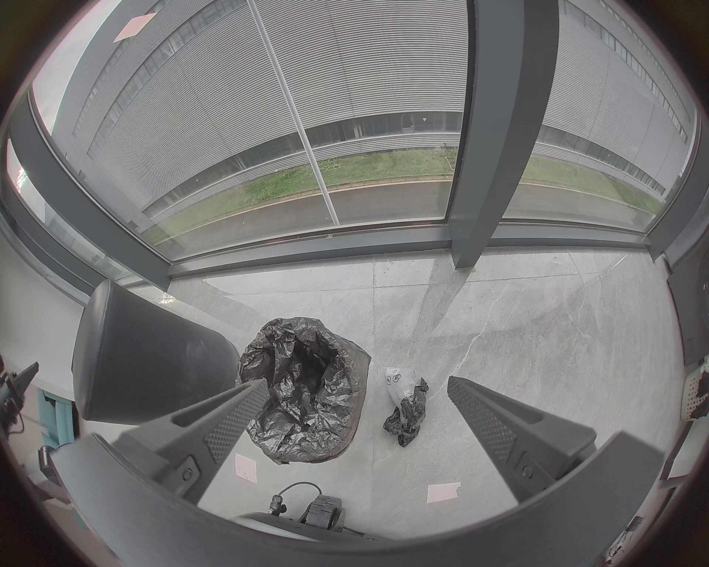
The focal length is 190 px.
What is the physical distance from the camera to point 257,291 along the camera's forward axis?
2.191 ft

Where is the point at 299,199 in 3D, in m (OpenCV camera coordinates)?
(-0.166, -0.259, 0.542)

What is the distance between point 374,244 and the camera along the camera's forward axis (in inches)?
23.57

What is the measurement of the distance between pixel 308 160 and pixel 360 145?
0.137 metres

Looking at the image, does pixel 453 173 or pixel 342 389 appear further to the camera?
pixel 453 173

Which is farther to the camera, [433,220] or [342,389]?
[433,220]

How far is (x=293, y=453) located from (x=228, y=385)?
364 millimetres

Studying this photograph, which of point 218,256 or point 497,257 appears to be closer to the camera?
point 497,257

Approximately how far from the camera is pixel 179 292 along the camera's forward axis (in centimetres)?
78.6

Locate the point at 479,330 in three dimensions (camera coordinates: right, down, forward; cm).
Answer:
(34.9, 12.6, 46.6)

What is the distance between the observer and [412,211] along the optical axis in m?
0.567

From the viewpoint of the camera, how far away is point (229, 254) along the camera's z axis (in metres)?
0.731

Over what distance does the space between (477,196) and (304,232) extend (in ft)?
1.801

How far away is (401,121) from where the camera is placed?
1.091ft

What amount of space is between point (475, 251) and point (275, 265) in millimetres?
680

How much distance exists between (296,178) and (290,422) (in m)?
0.566

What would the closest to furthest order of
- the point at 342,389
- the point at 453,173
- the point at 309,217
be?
1. the point at 342,389
2. the point at 453,173
3. the point at 309,217

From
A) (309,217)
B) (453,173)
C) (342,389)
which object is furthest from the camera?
(309,217)

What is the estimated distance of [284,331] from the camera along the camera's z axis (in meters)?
0.322

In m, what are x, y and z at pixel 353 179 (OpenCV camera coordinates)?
(0.001, -0.284, 0.479)

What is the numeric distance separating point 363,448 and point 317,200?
0.700 meters

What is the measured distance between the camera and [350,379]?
0.265m

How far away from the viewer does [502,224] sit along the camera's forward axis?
552 millimetres
